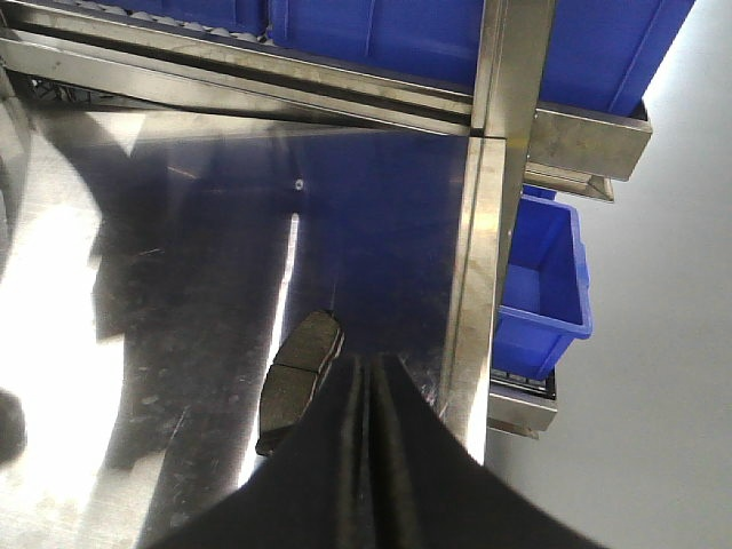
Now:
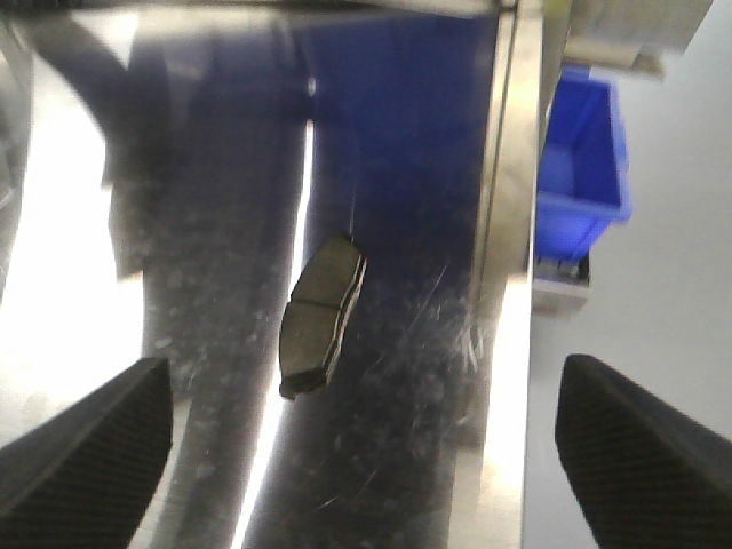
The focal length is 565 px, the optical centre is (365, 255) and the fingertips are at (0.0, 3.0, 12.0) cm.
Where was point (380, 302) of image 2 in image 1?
[355, 369]
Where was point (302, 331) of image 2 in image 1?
[282, 391]
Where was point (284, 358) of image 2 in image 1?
[264, 415]
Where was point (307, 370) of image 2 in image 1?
[284, 426]
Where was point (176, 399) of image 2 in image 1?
[156, 453]
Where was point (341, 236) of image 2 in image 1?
[322, 311]
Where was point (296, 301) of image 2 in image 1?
[278, 365]
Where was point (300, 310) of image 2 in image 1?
[281, 374]
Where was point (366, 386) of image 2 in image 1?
[339, 444]
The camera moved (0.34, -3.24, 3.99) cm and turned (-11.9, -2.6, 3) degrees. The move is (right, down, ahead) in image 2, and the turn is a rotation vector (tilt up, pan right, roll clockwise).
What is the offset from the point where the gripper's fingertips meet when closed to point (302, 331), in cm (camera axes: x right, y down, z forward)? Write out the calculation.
In image 1: (282, 391)
Lens distortion: small
Corrected for the turn = (282, 391) rotated by (11.9, 2.6, -3) degrees = (314, 274)
Parallax in y = 274 − 331 = -57 px
Pixels from centre = 274 − 255 = 19 px
Depth = (focal length × move down − pixels from centre × move ahead) ÷ parallax = (565 × (-3.24) − 19 × 3.99) ÷ (-57) = (-1830.6 − 75.81) ÷ (-57) = -1906.41 ÷ (-57) = 33.4 cm
Right of the camera = (x − centre x) × depth ÷ focal length = (302 − 365) × 33.4 ÷ 565 = -3.7 cm
Down from the camera = (y − centre y) × depth ÷ focal length = (331 − 255) × 33.4 ÷ 565 = 4.5 cm
From the fingertips = (right, down, depth) − fingertips = (-3.7, 4.5, 33.4) − (0.0, 3.0, 12.0) = (-3.7, 1.5, 21.4) cm
If I closed now, would that point be between the fingertips? no
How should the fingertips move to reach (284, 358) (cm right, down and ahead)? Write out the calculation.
In image 1: (264, 415)
Lens distortion: small
Corrected for the turn = (264, 415) rotated by (11.9, 2.6, -3) degrees = (299, 297)
Parallax in y = 297 − 358 = -61 px
Pixels from centre = 297 − 255 = 42 px
Depth = (focal length × move down − pixels from centre × move ahead) ÷ parallax = (565 × (-3.24) − 42 × 3.99) ÷ (-61) = (-1830.6 − 167.58) ÷ (-61) = -1998.18 ÷ (-61) = 32.8 cm
Right of the camera = (x − centre x) × depth ÷ focal length = (284 − 365) × 32.8 ÷ 565 = -4.7 cm
Down from the camera = (y − centre y) × depth ÷ focal length = (358 − 255) × 32.8 ÷ 565 = 6.0 cm
From the fingertips = (right, down, depth) − fingertips = (-4.7, 6.0, 32.8) − (0.0, 3.0, 12.0) = (-4.7, 3.0, 20.8) cm
If I closed now, would that point be between the fingertips? no
